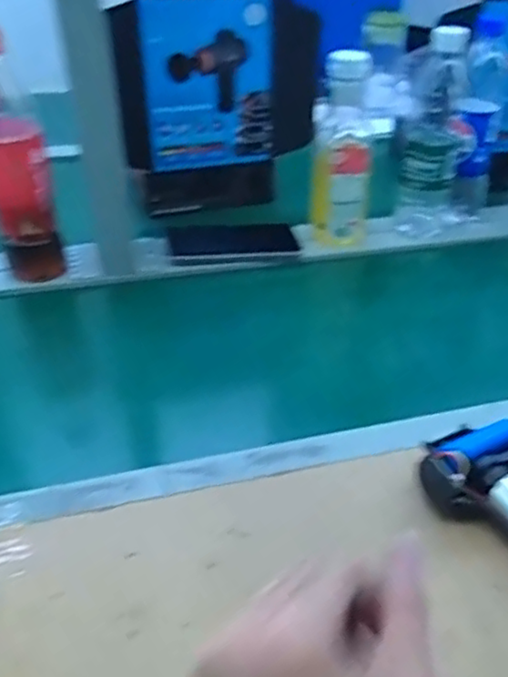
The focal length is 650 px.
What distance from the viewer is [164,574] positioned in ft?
1.322

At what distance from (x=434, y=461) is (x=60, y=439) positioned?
0.557m

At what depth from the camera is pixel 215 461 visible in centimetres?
51.2

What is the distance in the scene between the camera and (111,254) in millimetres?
751

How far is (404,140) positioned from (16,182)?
0.432 metres

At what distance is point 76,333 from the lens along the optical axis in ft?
2.610

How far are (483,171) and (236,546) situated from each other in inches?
25.12

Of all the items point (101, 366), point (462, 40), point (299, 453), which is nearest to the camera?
point (299, 453)

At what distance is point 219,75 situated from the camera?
813 millimetres

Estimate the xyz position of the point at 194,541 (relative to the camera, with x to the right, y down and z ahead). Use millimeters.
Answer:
(-40, 137, 428)

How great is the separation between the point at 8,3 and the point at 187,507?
3.192 ft

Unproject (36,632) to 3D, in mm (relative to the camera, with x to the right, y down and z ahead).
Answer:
(-128, 174, 377)

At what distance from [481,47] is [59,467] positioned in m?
0.718

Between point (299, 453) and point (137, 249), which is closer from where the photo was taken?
point (299, 453)

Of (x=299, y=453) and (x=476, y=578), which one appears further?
(x=299, y=453)

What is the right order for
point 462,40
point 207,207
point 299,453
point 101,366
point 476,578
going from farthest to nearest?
point 207,207 > point 101,366 > point 462,40 > point 299,453 > point 476,578

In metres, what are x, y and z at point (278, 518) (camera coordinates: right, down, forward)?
(0.017, 0.126, 0.442)

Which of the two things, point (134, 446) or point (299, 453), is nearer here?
point (299, 453)

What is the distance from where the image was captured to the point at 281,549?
1.349 ft

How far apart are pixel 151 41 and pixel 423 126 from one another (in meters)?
0.319

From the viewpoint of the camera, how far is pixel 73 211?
2.405 ft

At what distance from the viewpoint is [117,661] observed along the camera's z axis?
356 millimetres

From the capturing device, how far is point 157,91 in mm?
807
